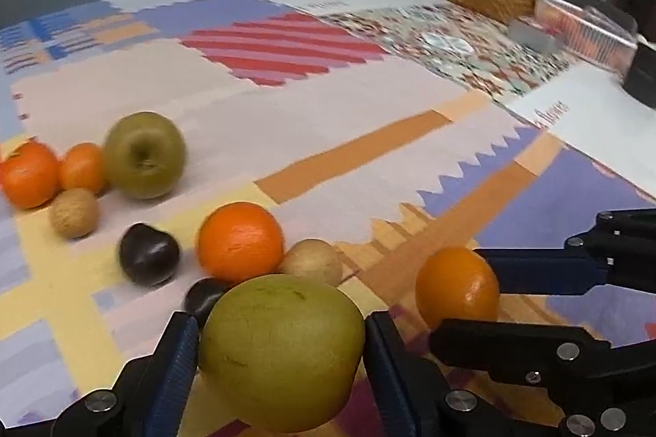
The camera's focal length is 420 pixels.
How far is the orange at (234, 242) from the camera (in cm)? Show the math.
True size: about 3.8 cm
Edges: (198, 254), (280, 228)
Size in pixels = sqrt((280 - 198)^2 + (254 - 228)^2) = 86 px
Depth = focal length * true size / size in pixels = 420 * 3.8 / 86 = 18.6 cm
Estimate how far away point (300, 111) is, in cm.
32.4
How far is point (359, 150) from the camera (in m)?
0.289
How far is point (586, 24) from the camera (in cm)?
56.5
